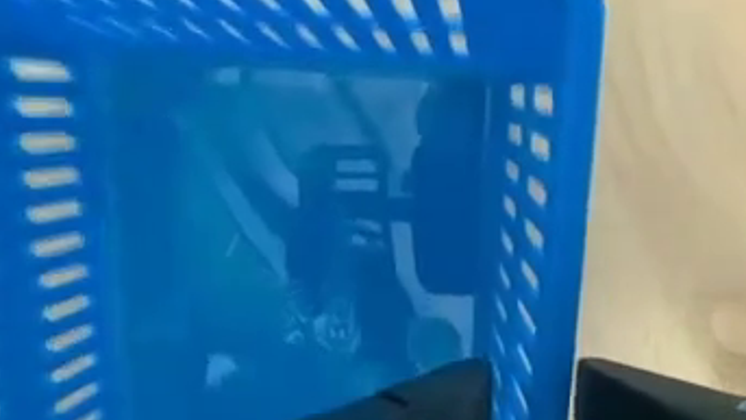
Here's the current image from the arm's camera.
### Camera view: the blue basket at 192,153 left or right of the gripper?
left

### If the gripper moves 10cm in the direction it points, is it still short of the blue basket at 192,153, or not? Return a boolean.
false

